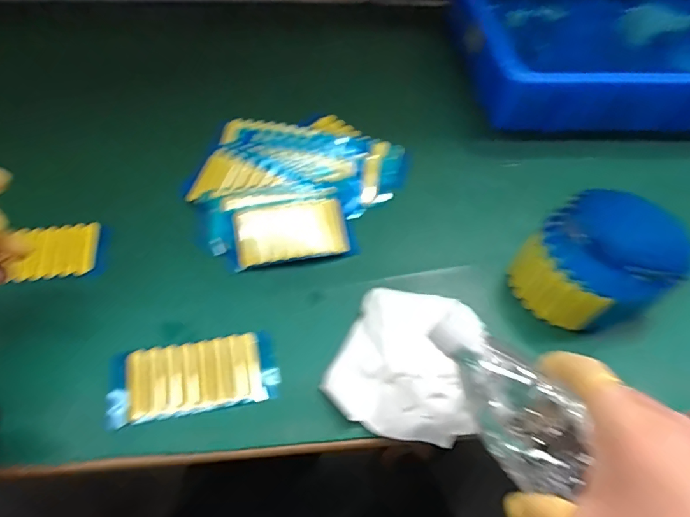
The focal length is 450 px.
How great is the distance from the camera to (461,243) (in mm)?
420

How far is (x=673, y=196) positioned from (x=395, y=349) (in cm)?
35.8

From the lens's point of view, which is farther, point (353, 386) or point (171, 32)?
point (171, 32)

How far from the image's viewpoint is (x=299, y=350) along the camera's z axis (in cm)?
33.7

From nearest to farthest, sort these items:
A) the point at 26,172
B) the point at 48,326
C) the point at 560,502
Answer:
the point at 560,502, the point at 48,326, the point at 26,172

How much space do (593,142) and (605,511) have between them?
1.379ft

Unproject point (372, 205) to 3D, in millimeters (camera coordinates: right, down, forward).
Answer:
(24, -48, 414)

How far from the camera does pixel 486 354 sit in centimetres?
27.3

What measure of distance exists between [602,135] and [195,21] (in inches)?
19.63

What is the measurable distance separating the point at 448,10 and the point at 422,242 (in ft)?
1.194

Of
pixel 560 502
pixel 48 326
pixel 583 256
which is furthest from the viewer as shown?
pixel 583 256

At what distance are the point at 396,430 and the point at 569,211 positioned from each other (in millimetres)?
220

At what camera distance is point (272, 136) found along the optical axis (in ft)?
1.388

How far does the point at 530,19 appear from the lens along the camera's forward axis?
1.768 feet

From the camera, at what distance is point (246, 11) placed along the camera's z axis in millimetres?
622

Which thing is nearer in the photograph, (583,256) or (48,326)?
(48,326)

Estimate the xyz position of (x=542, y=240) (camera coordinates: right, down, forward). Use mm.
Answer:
(150, -13, 360)

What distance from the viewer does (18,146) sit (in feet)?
1.395

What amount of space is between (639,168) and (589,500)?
15.75 inches

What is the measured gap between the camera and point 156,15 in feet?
1.566

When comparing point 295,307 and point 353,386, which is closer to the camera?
point 353,386

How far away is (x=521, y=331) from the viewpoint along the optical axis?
37.4 centimetres

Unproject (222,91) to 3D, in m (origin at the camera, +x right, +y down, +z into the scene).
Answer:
(-0.188, -0.256, 0.681)
